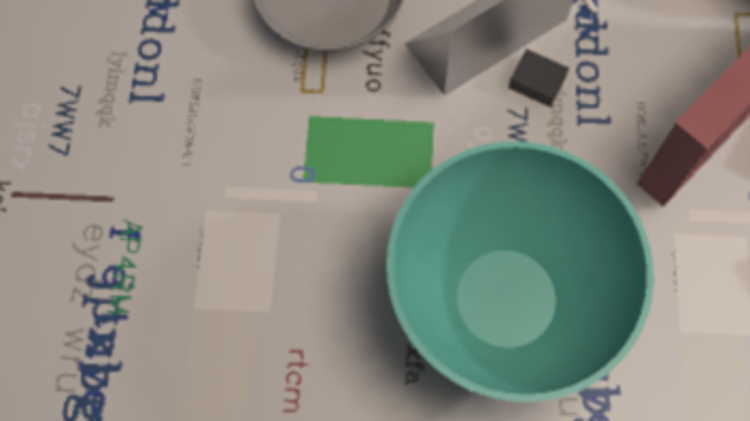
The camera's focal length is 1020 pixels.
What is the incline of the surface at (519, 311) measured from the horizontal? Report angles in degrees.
0 deg
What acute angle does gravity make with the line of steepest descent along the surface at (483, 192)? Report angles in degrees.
28 deg
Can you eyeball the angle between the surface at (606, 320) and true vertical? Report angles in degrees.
28 deg
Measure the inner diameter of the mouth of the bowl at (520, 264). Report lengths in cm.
17.0 cm
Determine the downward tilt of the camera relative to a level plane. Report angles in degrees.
71 deg
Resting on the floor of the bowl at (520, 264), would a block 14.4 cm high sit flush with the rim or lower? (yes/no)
No
